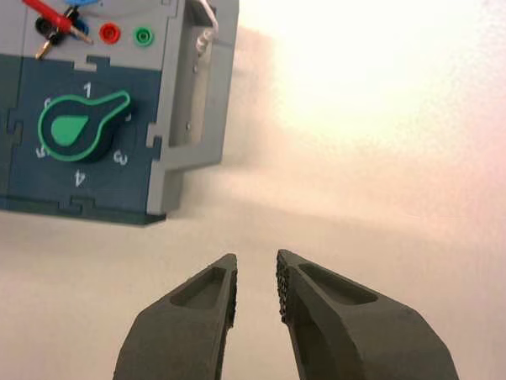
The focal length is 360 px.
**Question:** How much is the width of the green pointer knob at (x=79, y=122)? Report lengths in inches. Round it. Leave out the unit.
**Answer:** 2

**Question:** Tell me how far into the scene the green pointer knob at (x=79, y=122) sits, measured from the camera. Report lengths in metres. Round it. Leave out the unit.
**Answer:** 0.23

